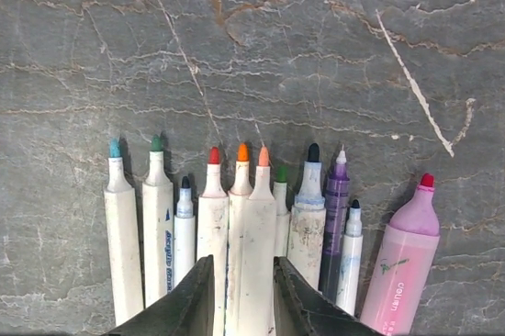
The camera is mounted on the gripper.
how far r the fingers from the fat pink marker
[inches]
2.8 in
